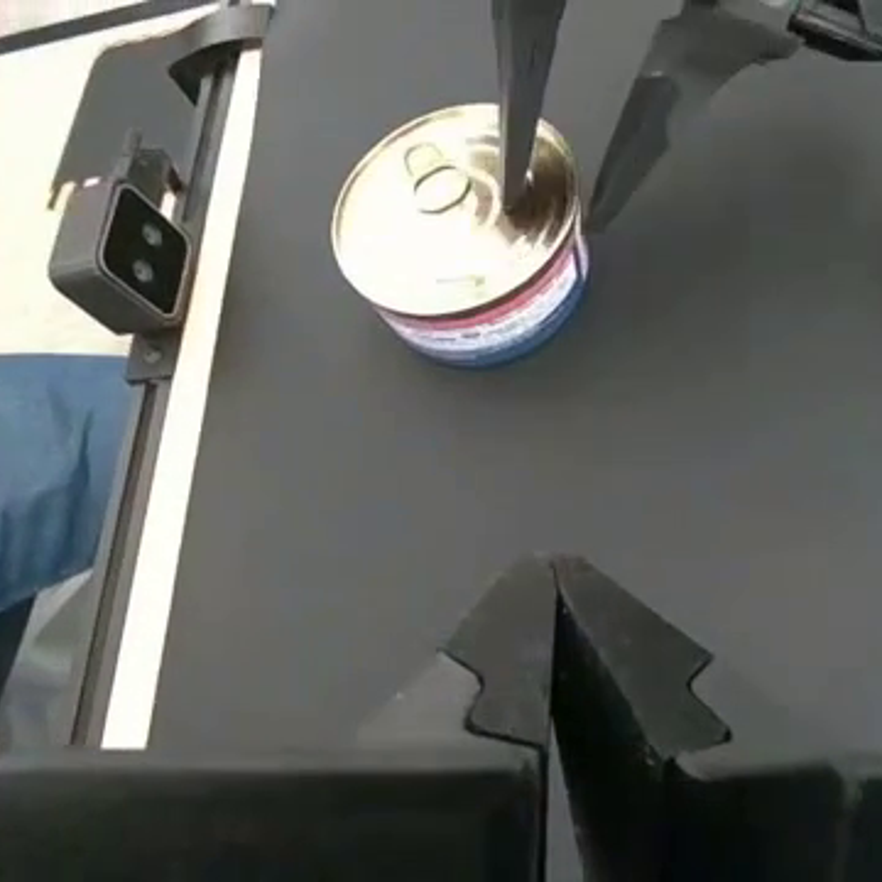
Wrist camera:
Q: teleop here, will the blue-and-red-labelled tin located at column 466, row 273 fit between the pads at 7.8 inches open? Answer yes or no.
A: yes
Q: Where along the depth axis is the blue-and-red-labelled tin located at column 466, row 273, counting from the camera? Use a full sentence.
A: The picture puts the blue-and-red-labelled tin located at column 466, row 273 at a depth of 10.0 inches.
